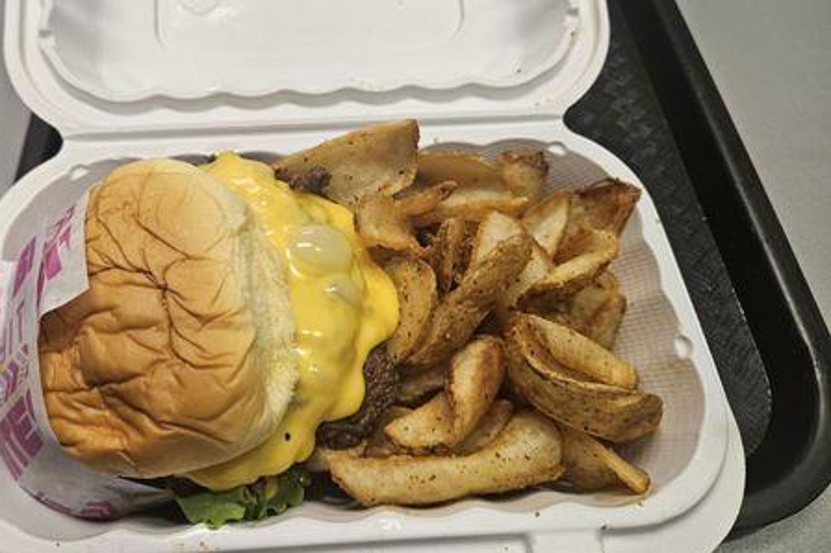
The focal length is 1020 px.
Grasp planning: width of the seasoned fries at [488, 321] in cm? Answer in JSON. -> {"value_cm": 10.7}
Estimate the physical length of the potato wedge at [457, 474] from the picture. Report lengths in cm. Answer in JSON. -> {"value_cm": 6.5}
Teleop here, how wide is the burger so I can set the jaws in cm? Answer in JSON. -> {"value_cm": 10.3}
